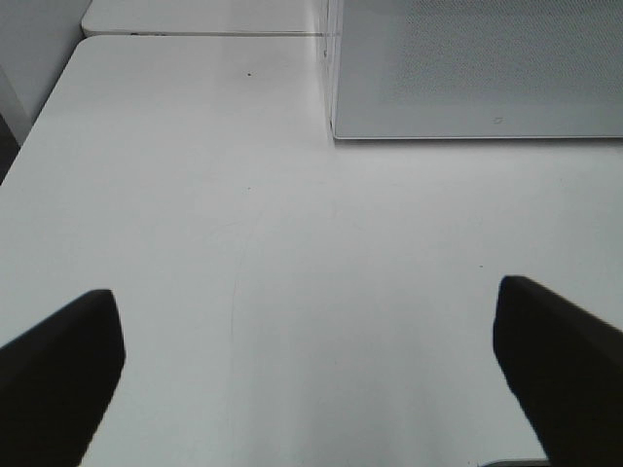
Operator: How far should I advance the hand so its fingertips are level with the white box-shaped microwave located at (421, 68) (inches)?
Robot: 15.0
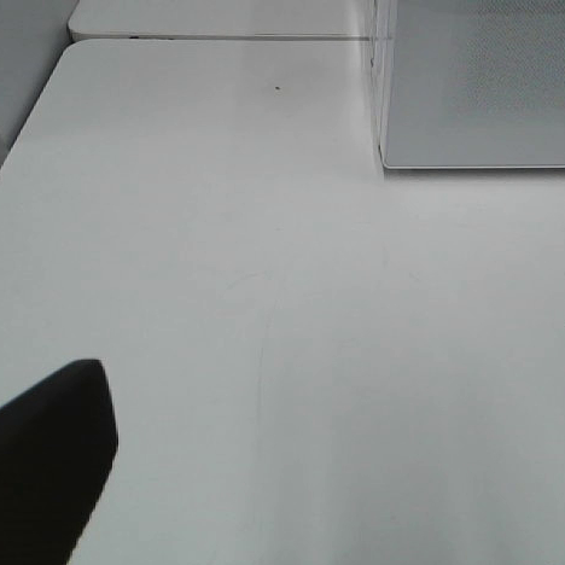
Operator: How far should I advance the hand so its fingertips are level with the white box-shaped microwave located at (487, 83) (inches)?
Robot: 15.2
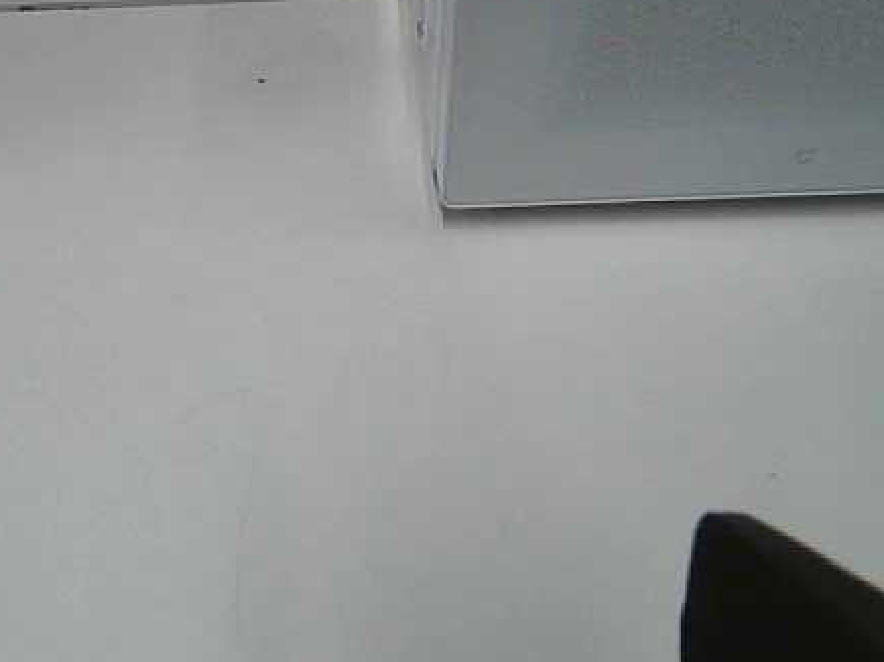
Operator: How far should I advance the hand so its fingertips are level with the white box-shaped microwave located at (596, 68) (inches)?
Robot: 14.8
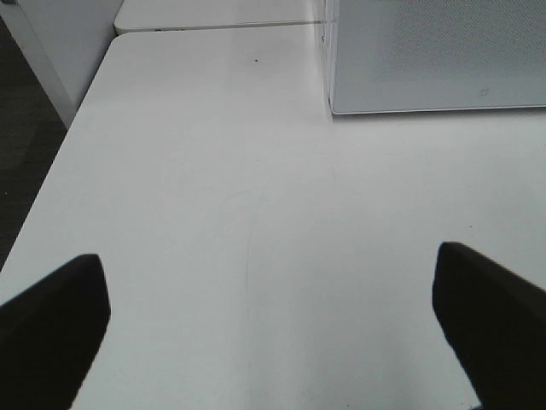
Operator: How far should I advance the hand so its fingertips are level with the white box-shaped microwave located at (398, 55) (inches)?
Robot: 14.7
